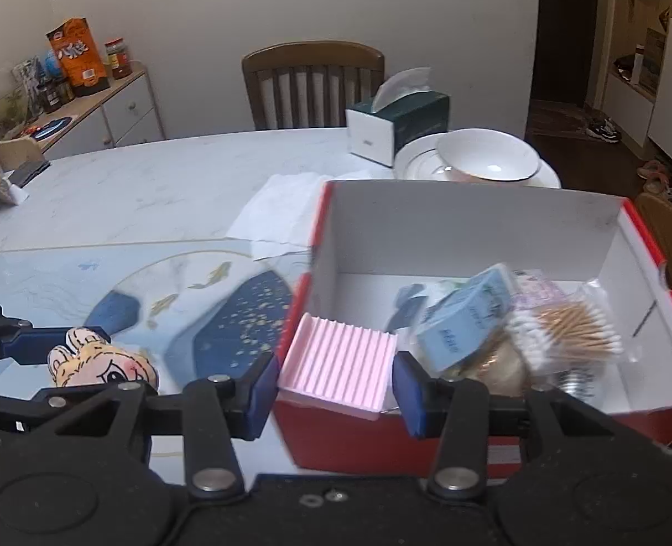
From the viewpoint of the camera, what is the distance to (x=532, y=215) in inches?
13.21

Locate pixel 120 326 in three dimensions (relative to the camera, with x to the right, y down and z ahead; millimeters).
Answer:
(-223, 56, 384)

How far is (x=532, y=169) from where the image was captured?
390mm

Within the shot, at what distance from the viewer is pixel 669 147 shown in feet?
5.53

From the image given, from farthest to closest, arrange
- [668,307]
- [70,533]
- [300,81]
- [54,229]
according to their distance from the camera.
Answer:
[300,81] → [54,229] → [668,307] → [70,533]

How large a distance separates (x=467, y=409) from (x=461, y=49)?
1298 millimetres

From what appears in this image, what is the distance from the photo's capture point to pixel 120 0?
3.285 ft

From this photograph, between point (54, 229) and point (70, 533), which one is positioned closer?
point (70, 533)

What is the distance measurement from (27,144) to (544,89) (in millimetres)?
3074

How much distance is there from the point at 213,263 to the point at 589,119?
2.88 meters

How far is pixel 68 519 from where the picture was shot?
4.0 cm

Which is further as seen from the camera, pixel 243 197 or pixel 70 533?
pixel 243 197

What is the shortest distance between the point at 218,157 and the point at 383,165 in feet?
0.89

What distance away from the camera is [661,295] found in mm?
240

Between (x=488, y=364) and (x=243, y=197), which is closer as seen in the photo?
(x=488, y=364)

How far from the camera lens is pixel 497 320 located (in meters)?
0.27

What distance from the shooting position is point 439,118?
1.911 feet

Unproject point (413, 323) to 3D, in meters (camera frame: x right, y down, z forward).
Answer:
(0.056, 0.036, 0.293)

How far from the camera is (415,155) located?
0.49 metres

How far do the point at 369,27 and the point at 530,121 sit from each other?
1.74 metres

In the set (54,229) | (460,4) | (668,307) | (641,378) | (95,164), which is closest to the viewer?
(668,307)

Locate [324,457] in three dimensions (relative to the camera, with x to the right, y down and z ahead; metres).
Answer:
(-0.007, 0.120, 0.249)

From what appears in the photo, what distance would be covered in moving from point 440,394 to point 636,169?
2.65 metres
